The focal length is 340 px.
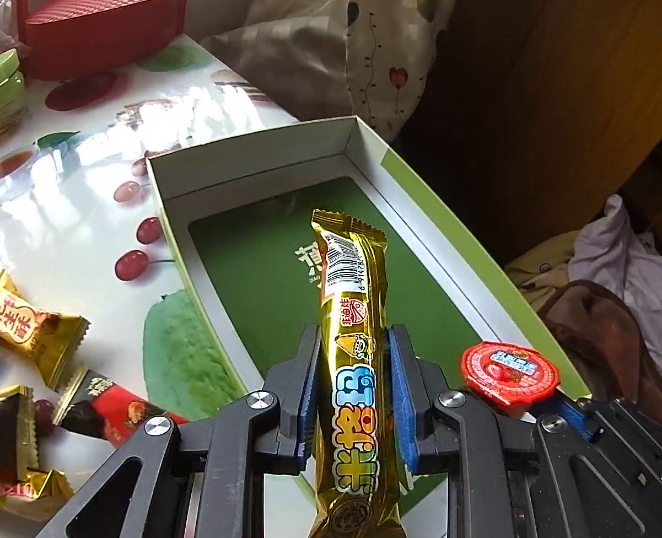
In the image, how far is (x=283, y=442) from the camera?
72 mm

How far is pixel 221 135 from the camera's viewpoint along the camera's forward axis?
0.235 meters

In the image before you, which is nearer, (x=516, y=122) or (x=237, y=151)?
(x=237, y=151)

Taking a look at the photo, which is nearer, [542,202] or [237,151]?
[237,151]

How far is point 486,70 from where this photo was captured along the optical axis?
0.647 m

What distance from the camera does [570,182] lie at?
65.9cm

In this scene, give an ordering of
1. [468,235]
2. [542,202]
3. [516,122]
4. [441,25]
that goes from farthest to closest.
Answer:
[542,202]
[516,122]
[441,25]
[468,235]

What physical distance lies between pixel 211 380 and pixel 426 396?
10.4 cm

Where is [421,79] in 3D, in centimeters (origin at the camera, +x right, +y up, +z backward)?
(16.4, 35.0, -53.9)

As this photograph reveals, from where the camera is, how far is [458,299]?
0.201 meters

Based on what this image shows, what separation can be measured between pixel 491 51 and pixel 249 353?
821 millimetres

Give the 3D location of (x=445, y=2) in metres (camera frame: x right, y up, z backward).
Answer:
(0.193, 0.461, -0.427)

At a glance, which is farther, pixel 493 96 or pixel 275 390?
pixel 493 96

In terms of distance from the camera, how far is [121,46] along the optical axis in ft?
0.823

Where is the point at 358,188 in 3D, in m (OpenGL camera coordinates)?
(0.019, 0.056, -0.232)

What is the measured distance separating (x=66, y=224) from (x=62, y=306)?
0.057m

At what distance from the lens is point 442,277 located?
0.680 feet

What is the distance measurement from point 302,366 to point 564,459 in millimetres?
74

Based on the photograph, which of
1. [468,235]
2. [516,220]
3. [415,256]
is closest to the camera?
[468,235]

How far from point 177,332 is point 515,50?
0.837 metres

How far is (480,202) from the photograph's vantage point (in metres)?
0.868

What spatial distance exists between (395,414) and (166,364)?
0.353ft

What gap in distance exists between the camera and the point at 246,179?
0.691 ft
